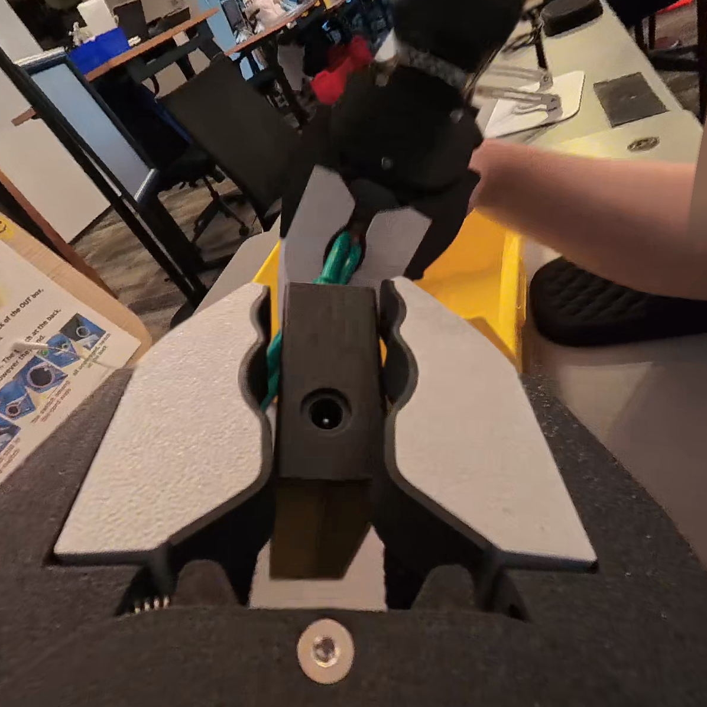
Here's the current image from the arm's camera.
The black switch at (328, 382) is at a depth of 4.3 inches.
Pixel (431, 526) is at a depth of 2.8 inches.
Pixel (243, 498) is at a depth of 2.8 inches.
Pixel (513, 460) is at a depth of 3.1 inches.
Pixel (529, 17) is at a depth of 52.4 inches.
